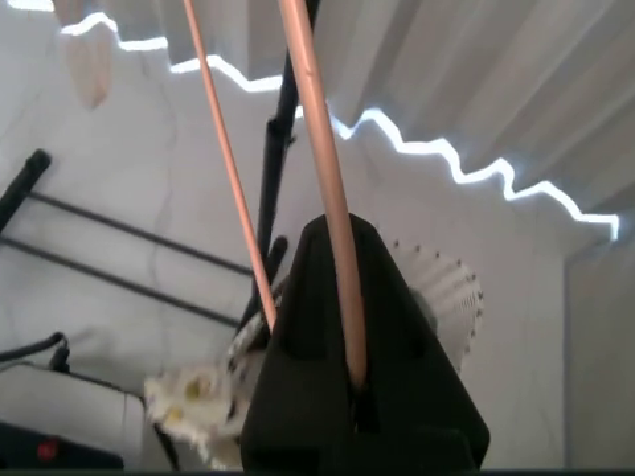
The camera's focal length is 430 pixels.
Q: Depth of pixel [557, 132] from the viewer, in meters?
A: 1.165 m
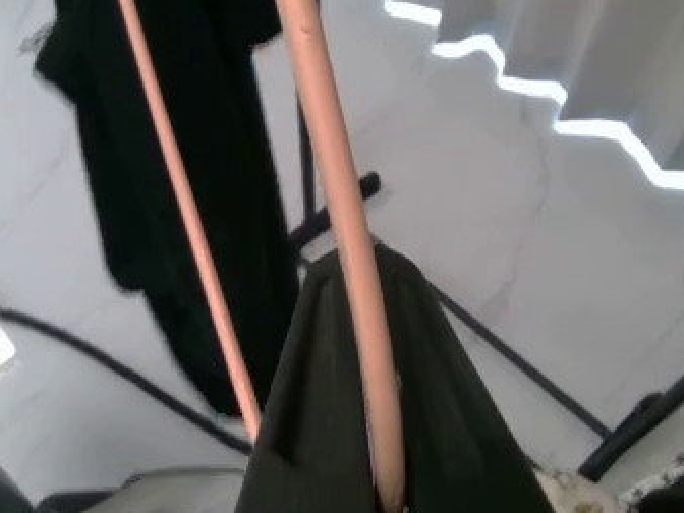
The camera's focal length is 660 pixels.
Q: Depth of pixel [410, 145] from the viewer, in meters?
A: 1.562 m
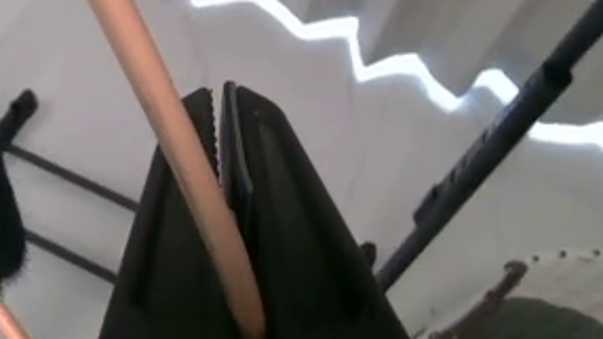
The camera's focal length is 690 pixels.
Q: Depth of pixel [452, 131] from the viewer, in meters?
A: 1.517 m
